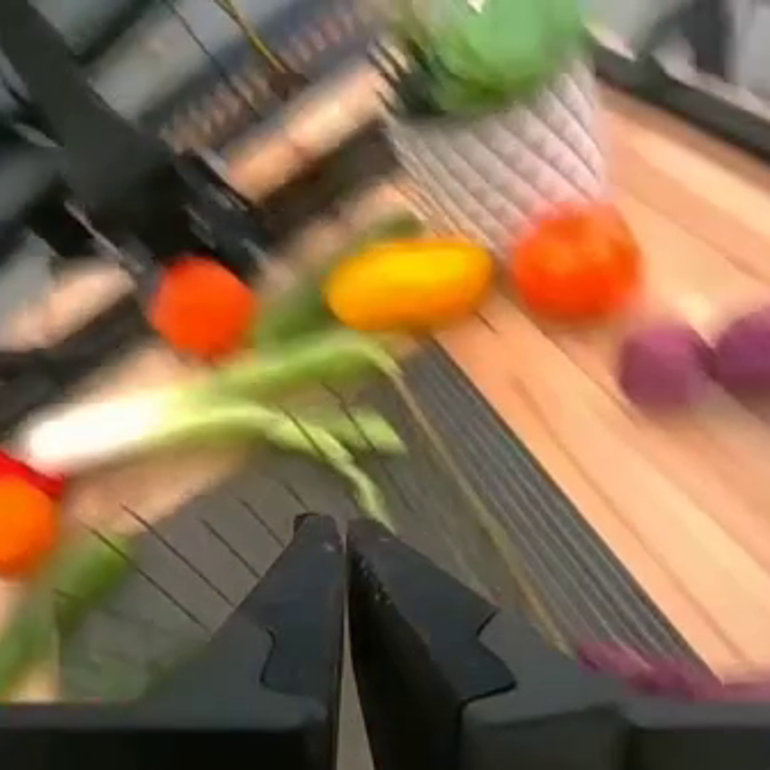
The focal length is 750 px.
Ignoring sideways offset, the white pot seen at x=503, y=127 is ahead of the fingertips along the gripper's pointing direction by 38 cm.
Laterally, the white pot seen at x=503, y=127 lies away from the gripper tips by 13 cm right.
The up/down move of the end effector in its own frame that lines it up with the white pot seen at x=503, y=127 is 6 cm up.
